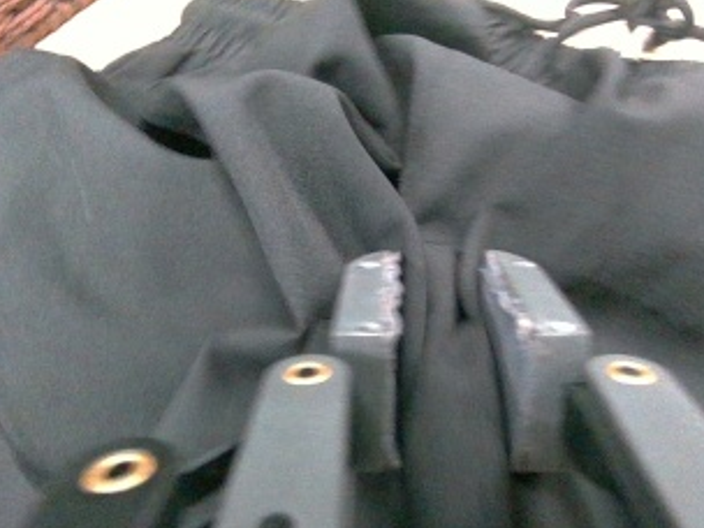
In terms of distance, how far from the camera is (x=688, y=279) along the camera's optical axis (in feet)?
0.305

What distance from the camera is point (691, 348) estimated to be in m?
0.092

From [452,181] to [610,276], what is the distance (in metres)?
0.039

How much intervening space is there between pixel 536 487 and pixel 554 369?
2.0 cm

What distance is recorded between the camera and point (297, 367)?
0.235 feet

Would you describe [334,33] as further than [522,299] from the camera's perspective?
Yes

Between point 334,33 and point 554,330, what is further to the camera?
point 334,33

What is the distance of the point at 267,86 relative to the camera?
0.116 metres

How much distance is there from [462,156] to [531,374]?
5.7 cm

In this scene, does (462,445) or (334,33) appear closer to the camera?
(462,445)

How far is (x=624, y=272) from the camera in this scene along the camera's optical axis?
99mm

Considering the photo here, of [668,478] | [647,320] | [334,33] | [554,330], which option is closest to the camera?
[668,478]

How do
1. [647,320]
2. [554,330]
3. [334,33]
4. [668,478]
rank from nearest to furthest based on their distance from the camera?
[668,478]
[554,330]
[647,320]
[334,33]

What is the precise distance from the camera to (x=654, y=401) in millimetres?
60

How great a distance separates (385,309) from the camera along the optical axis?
0.081 m

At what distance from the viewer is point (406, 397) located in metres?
0.083

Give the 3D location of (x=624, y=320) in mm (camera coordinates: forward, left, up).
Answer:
(96, -55, -11)

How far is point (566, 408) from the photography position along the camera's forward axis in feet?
0.230

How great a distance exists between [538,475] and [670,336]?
0.139ft

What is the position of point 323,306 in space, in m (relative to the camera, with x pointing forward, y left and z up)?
(0.094, 0.005, -0.008)

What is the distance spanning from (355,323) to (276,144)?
5.1cm

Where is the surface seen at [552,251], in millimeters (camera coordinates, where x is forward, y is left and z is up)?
(104, -43, 3)

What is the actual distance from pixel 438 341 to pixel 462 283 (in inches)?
0.54
